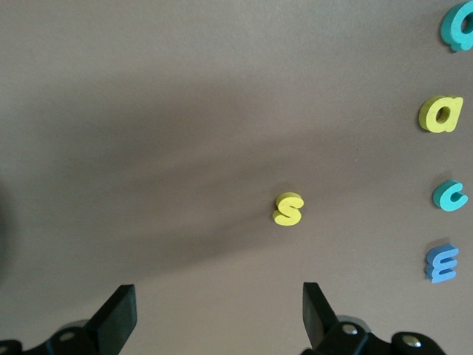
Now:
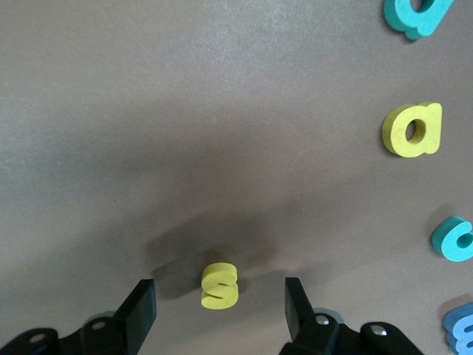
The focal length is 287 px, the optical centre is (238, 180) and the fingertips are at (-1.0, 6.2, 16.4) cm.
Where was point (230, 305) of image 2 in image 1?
[294, 223]
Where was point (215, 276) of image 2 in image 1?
[289, 200]
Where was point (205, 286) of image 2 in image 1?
[280, 207]
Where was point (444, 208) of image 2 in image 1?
[447, 173]
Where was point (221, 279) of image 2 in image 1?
[292, 203]
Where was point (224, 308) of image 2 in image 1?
[289, 224]
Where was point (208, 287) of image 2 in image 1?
[282, 208]
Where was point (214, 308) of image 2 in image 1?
[283, 224]
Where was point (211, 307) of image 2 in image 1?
[281, 223]
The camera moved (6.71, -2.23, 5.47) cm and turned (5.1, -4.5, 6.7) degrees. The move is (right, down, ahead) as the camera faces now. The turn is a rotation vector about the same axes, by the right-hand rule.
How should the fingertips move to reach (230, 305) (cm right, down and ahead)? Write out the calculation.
In image 1: (294, 223)
Lens distortion: small
Corrected for the turn = (294, 223) rotated by (-5.1, 4.5, -6.7) degrees = (325, 242)
Shift in x = 325 - 230 = 95 px
Pixels from centre = 325 - 238 = 87 px
Depth = (focal length * move right - pixels from centre * move ahead) / shift = (287 * 6.71 - 87 * 5.47) / 95 = (1925.77 - 475.89) / 95 = 1449.88 / 95 = 15.3 cm
Right of the camera = (x - centre x) * depth / focal length = (230 - 238) * 15.3 / 287 = -0.4 cm
Down from the camera = (y - centre y) * depth / focal length = (305 - 180) * 15.3 / 287 = 6.7 cm
From the fingertips = (right, down, depth) - fingertips = (-0.4, 6.7, 15.3) - (-1.0, 6.2, 16.4) = (0.6, 0.5, -1.1) cm
Would closing now pinch that exact spot? yes
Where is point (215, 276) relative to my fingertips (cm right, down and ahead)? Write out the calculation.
In image 1: (289, 200)
Lens distortion: small
Corrected for the turn = (289, 200) rotated by (-5.1, 4.5, -6.7) degrees = (317, 219)
Shift in x = 317 - 215 = 102 px
Pixels from centre = 317 - 238 = 79 px
Depth = (focal length * move right - pixels from centre * move ahead) / shift = (287 * 6.71 - 79 * 5.47) / 102 = (1925.77 - 432.13) / 102 = 1493.64 / 102 = 14.6 cm
Right of the camera = (x - centre x) * depth / focal length = (215 - 238) * 14.6 / 287 = -1.2 cm
Down from the camera = (y - centre y) * depth / focal length = (276 - 180) * 14.6 / 287 = 4.9 cm
From the fingertips = (right, down, depth) - fingertips = (-1.2, 4.9, 14.6) - (-1.0, 6.2, 16.4) = (-0.2, -1.3, -1.8) cm
Would closing now pinch that exact spot? maybe
